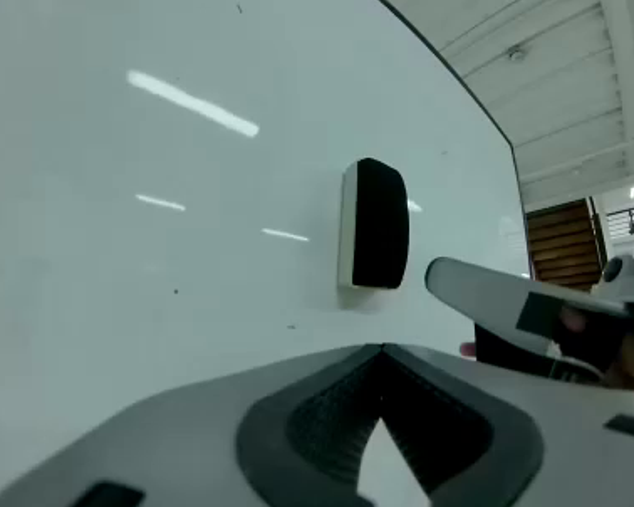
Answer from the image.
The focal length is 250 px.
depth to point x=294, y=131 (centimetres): 21.0
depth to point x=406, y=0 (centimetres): 87.5
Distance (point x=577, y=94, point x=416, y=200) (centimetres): 206.4
